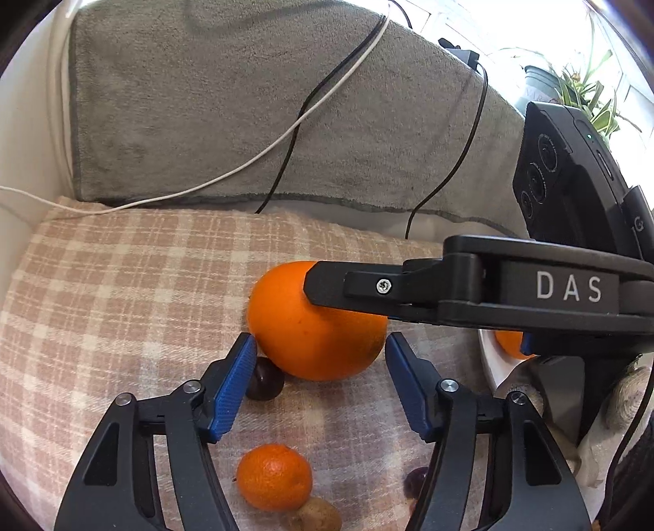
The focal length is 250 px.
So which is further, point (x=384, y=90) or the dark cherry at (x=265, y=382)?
point (x=384, y=90)
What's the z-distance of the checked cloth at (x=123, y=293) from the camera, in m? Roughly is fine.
0.13
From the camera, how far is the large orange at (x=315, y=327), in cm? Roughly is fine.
11
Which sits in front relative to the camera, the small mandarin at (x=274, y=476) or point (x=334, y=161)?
small mandarin at (x=274, y=476)
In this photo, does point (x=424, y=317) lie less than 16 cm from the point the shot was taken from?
Yep.
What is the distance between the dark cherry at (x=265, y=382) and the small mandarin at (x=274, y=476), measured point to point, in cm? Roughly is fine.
5
